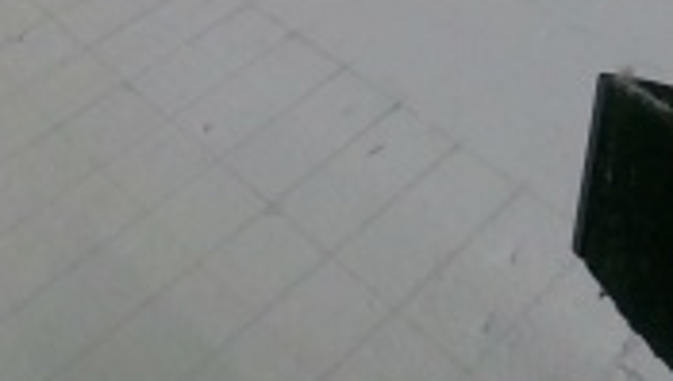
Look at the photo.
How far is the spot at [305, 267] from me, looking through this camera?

Around 19.7 centimeters.

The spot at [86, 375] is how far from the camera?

About 17.7 centimeters from the camera.

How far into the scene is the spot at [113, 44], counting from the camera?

It's roughly 23.7 centimeters from the lens.

